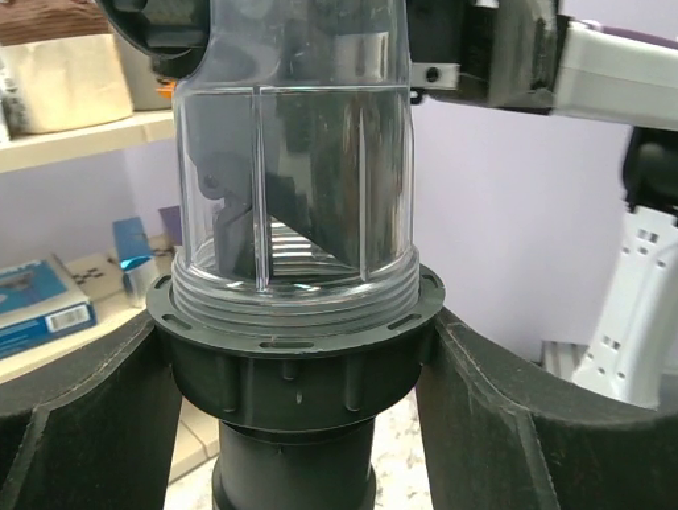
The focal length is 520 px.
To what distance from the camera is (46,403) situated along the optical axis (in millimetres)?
73

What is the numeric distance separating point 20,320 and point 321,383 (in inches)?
20.36

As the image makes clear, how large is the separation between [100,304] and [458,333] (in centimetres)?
56.8

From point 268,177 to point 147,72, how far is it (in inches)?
23.51

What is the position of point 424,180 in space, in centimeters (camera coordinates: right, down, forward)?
(13.1, -11.6, 80.2)

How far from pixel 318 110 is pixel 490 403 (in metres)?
0.056

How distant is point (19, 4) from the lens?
1.524ft

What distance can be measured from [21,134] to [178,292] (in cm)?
52.0

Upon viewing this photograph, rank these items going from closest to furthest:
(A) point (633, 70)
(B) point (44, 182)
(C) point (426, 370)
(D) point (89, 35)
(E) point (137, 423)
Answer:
(E) point (137, 423) < (C) point (426, 370) < (A) point (633, 70) < (D) point (89, 35) < (B) point (44, 182)

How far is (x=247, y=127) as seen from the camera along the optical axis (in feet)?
0.299

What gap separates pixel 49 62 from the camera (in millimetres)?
481

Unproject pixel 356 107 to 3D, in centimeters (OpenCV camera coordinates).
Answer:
(0.3, -2.7, 9.3)

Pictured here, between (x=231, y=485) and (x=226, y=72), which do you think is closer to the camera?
(x=226, y=72)

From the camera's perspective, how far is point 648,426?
0.140 feet

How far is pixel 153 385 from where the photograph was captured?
11.3 cm

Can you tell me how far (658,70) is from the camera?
34.8cm

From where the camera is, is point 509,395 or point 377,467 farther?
point 377,467

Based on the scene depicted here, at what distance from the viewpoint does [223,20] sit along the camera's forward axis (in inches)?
3.52

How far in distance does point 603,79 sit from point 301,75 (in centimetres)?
31.5

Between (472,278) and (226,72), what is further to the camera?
(472,278)

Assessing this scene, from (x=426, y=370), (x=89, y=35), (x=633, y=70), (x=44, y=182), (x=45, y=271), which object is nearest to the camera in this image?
(x=426, y=370)

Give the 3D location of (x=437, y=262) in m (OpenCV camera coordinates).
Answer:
(0.160, 0.011, 0.852)

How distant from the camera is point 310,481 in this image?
121 mm
